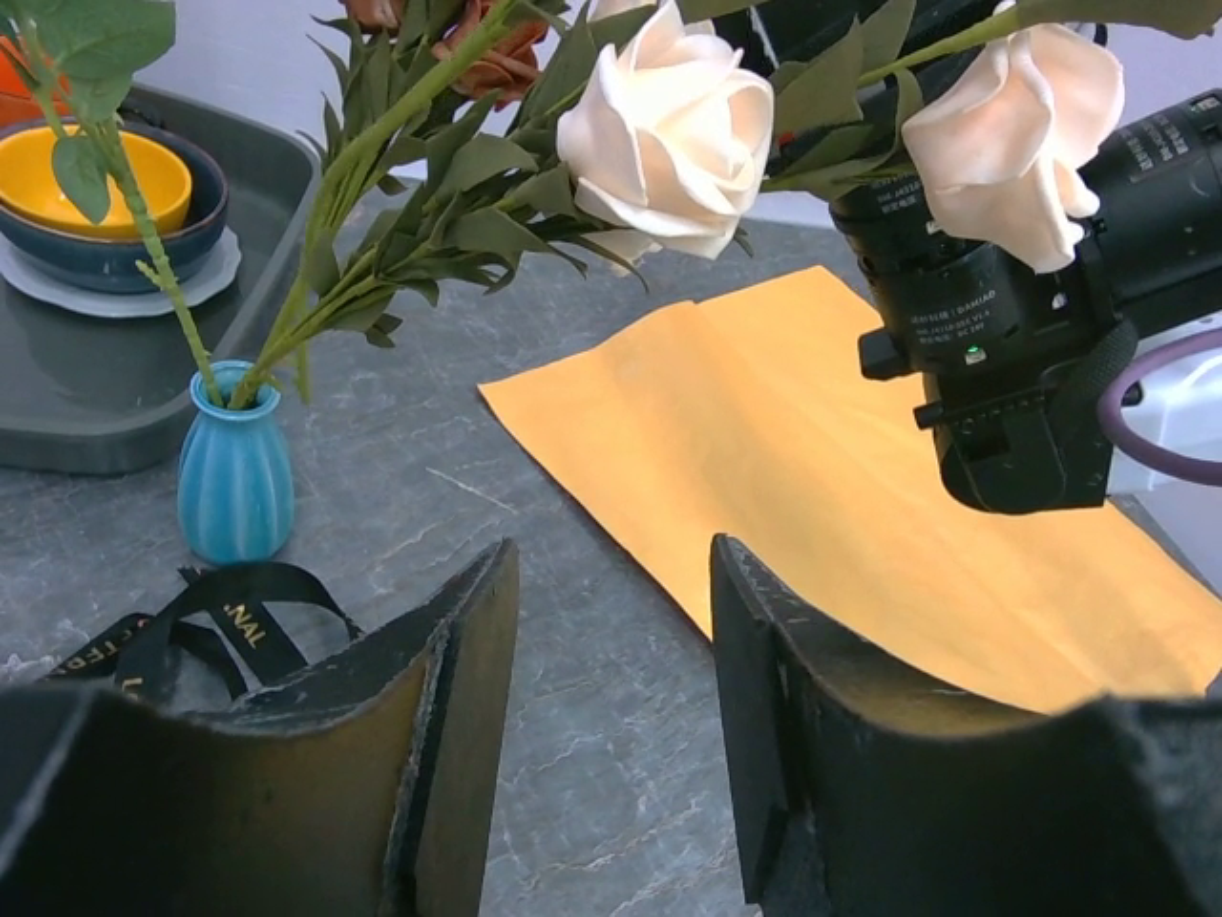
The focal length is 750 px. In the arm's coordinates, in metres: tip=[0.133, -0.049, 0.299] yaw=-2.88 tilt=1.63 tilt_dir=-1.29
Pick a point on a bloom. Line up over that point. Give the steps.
Bloom: pixel (663, 138)
Where the gripper would land: (416, 899)
Error right in the image ≈ -0.013 m, after correcting for the viewing angle (in raw pixels, the point is right of the landing spot)
Error up in the image ≈ 0.045 m
Image right, in the arm's axes = (cos(yaw), sin(yaw)) = (cos(-2.88), sin(-2.88)) = (-0.966, -0.259)
Image up, in the arm's axes = (-sin(yaw), cos(yaw)) = (0.259, -0.966)
Move = error right × image right + error up × image up = -0.013 × (-0.966, -0.259) + 0.045 × (0.259, -0.966) = (0.024, -0.040) m
Goal = tip + move = (0.133, -0.049) + (0.024, -0.040) = (0.157, -0.089) m
Distance to move = √(0.024² + (-0.040)²) = 0.047 m
Lined up to begin with (within 0.02 m)? 0.047 ≥ 0.02, so no
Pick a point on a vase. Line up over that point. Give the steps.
Vase: pixel (235, 469)
Where the gripper would land: (416, 899)
Error right in the image ≈ -0.129 m
Error up in the image ≈ 0.159 m
Image right, in the arm's axes = (cos(yaw), sin(yaw)) = (cos(-2.88), sin(-2.88)) = (-0.966, -0.259)
Image up, in the arm's axes = (-sin(yaw), cos(yaw)) = (0.259, -0.966)
Move = error right × image right + error up × image up = -0.129 × (-0.966, -0.259) + 0.159 × (0.259, -0.966) = (0.166, -0.120) m
Goal = tip + move = (0.133, -0.049) + (0.166, -0.120) = (0.299, -0.169) m
Distance to move = √(0.166² + (-0.120)²) = 0.205 m
Lined up to begin with (within 0.02 m)? 0.205 ≥ 0.02, so no
